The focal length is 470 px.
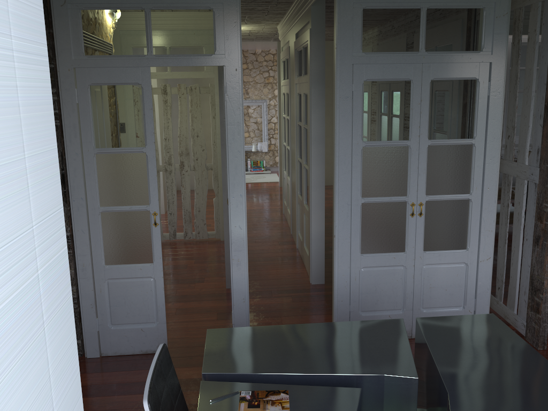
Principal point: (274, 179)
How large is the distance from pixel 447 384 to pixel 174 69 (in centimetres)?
841

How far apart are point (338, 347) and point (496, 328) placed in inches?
36.5

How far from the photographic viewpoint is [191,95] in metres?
6.15

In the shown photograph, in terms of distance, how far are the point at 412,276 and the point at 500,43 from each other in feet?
6.15

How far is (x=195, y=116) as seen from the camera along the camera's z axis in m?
6.21

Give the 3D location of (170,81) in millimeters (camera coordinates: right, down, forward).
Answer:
(-2068, -1955, 9513)

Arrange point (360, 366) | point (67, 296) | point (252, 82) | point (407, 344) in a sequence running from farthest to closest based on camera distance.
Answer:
1. point (252, 82)
2. point (407, 344)
3. point (360, 366)
4. point (67, 296)

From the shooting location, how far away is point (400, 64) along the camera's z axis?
11.3 ft

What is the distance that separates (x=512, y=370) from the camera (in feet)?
7.46

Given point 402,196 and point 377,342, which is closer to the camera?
point 377,342

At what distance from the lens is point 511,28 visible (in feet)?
20.0

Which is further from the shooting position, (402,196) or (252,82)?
(252,82)

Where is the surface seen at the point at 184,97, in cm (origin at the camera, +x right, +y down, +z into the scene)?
(-116, -106, 615)

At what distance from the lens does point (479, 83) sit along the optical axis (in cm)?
352

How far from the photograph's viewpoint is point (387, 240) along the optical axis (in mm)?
3699

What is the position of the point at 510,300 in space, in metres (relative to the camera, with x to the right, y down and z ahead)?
(2.00, 1.03, 4.02)

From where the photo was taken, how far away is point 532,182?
367 cm

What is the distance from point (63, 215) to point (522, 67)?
720 cm

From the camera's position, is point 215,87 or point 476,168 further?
point 215,87

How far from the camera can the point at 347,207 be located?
360 cm

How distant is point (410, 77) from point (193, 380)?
2673 millimetres

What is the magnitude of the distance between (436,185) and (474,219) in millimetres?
418

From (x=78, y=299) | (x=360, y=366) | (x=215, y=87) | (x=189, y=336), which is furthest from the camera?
(x=215, y=87)
